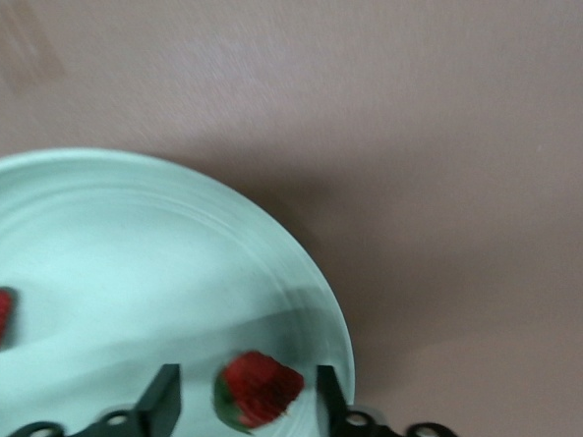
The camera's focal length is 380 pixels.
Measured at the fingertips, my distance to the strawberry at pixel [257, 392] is 1.1 cm.
